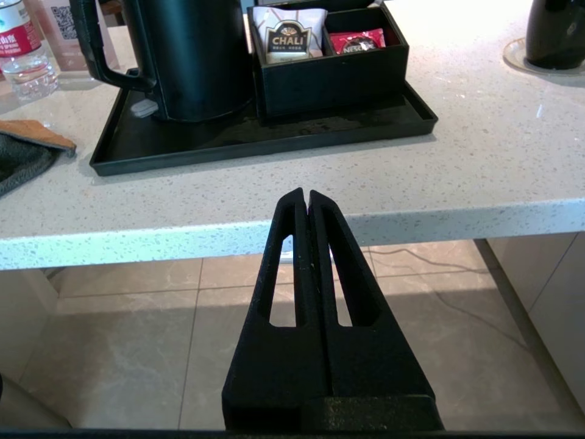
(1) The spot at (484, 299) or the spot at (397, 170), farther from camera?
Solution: the spot at (484, 299)
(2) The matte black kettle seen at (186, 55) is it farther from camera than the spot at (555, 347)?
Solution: no
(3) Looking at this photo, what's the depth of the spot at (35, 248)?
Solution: 35 centimetres
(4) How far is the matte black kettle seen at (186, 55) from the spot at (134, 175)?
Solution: 14 centimetres
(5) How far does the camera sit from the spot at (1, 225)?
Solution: 36 centimetres
